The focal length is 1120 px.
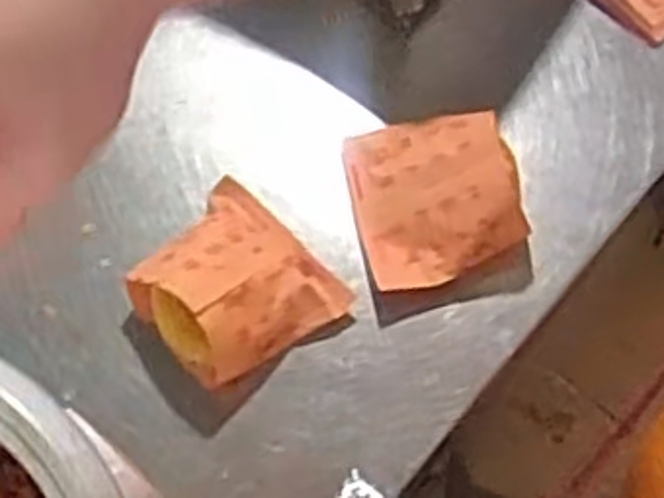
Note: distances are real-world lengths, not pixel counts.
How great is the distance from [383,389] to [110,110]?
422mm

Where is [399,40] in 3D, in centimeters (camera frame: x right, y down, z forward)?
(5.6, -17.3, 93.0)

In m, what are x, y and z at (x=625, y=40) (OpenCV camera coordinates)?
(0.229, -0.163, 0.871)

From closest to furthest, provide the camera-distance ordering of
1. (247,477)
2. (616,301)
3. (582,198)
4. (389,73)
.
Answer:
(247,477) → (582,198) → (389,73) → (616,301)

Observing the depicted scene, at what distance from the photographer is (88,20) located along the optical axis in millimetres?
378

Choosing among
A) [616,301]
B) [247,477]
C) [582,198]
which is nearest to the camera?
[247,477]

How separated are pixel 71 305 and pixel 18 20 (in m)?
0.449

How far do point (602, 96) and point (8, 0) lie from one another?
0.574 metres

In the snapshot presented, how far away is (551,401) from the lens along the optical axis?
1509 millimetres

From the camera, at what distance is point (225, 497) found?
73.3cm

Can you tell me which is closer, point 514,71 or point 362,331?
point 362,331

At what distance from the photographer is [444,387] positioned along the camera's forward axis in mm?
767

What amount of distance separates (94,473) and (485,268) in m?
0.352

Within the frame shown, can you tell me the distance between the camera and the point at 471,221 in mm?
768

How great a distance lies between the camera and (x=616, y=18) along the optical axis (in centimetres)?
87.4

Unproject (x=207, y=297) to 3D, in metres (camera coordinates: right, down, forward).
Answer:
(-0.080, 0.032, 0.731)

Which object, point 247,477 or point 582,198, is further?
point 582,198

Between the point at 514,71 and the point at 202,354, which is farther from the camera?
the point at 514,71

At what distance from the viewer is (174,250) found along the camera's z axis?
76.9 centimetres

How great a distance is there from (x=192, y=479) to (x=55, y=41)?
1.389 ft

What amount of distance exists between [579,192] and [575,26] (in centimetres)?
15.1

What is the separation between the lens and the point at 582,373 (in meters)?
1.518

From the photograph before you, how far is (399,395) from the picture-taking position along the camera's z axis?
76.5cm
